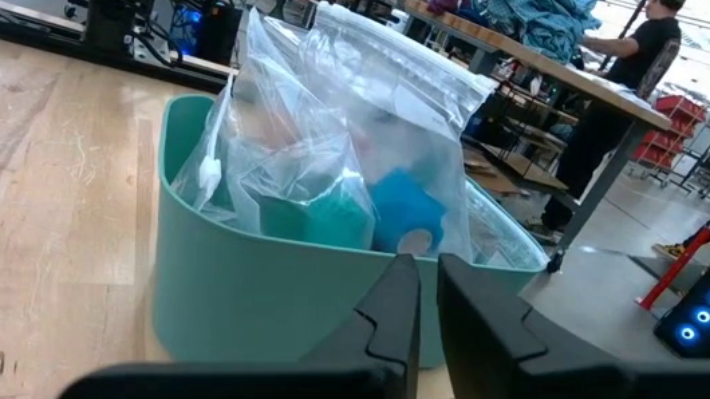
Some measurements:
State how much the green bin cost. Can't tell from the photo.
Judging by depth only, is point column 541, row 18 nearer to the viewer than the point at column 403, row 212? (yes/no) no
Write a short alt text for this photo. A black two-fingered gripper faces a green bin of clear plastic bags on a wooden surface, with a workshop behind it.
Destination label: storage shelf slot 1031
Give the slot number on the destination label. Slot 1031.
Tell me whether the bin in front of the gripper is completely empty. No, it has clear plastic bags in it.
